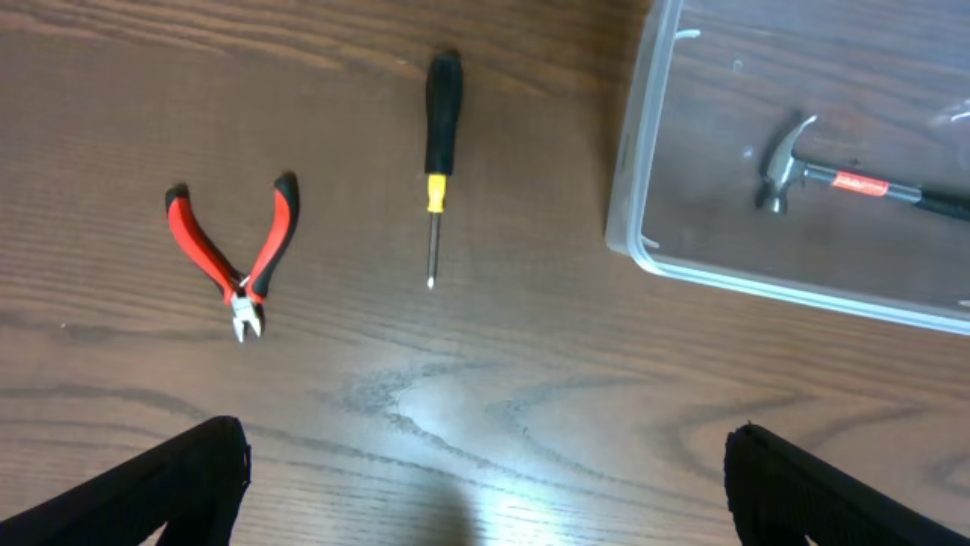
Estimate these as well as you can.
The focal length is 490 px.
Hey, how would you shift the container at <752, 65> so it ends up where the hammer at <785, 169> is? Use the camera's left/right, up/down and forward/back.
A) left: 0.024 meters, up: 0.069 meters and forward: 0.003 meters
B) right: 0.024 meters, up: 0.069 meters and forward: 0.003 meters
C) right: 0.024 meters, down: 0.069 meters and forward: 0.003 meters
D) left: 0.024 meters, down: 0.069 meters and forward: 0.003 meters

C)

Toward the hammer at <785, 169>, how far does the black-and-yellow screwdriver at <443, 90> need to go in each camera direction: left/right, up/down, forward/back?
A) right: 0.230 meters, down: 0.048 meters and forward: 0.012 meters
B) right: 0.230 meters, up: 0.048 meters and forward: 0.012 meters
C) left: 0.230 meters, up: 0.048 meters and forward: 0.012 meters
D) left: 0.230 meters, down: 0.048 meters and forward: 0.012 meters

A)

